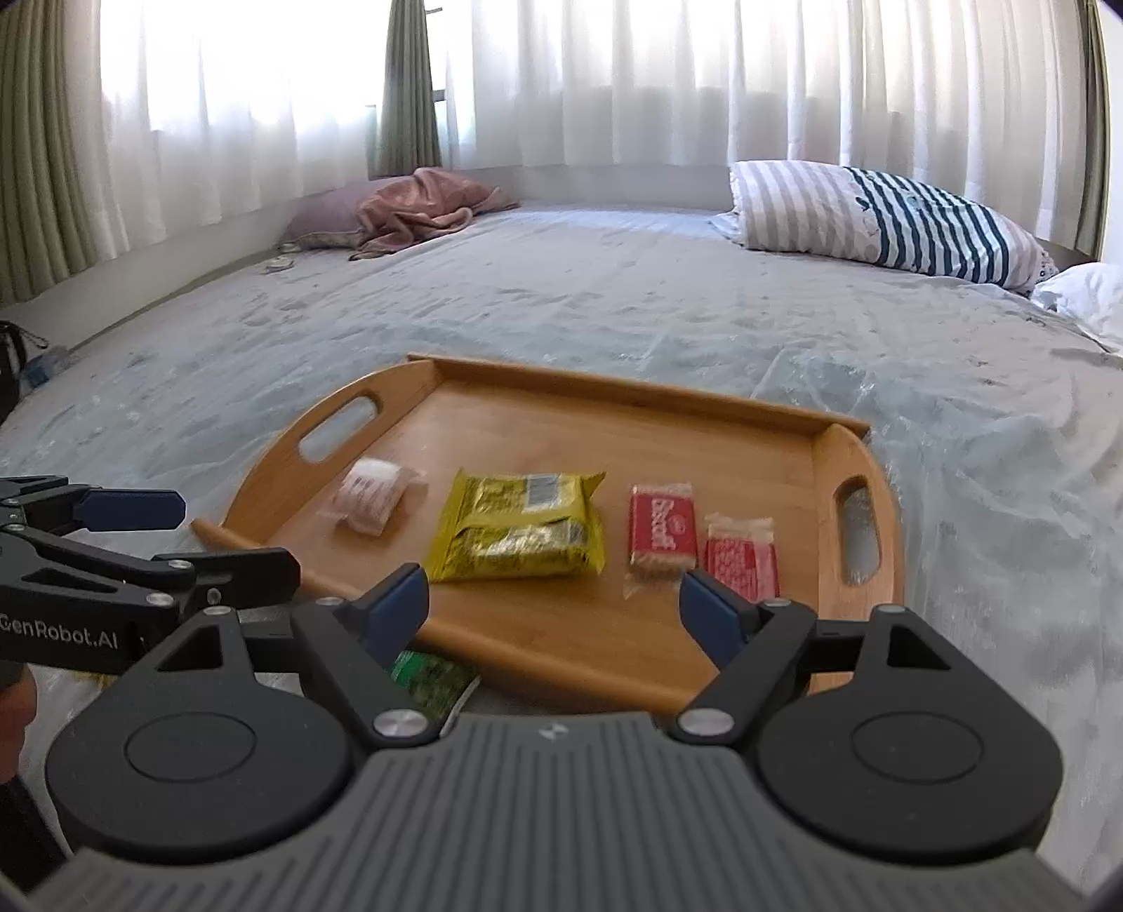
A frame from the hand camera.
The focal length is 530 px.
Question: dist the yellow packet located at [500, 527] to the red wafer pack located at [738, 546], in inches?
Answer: 4.7 inches

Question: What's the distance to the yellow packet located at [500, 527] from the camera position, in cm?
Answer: 25.5 centimeters

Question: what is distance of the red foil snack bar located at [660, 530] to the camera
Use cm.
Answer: 25.9 centimeters

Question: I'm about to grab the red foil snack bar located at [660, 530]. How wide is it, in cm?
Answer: 3.4 centimeters

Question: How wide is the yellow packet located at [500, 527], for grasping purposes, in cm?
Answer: 8.4 centimeters

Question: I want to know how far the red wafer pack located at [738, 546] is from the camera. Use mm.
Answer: 247 millimeters

